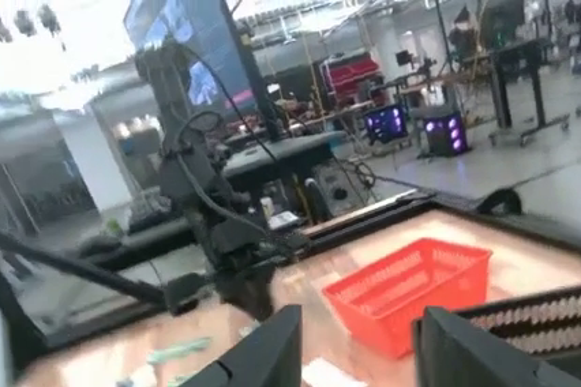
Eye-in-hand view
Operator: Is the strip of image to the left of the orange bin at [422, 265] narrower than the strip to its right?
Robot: no
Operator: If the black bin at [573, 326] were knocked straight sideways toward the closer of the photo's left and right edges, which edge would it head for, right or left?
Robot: right
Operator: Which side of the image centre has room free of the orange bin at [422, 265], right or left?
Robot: left
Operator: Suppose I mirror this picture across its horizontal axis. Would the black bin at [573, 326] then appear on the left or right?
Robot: right
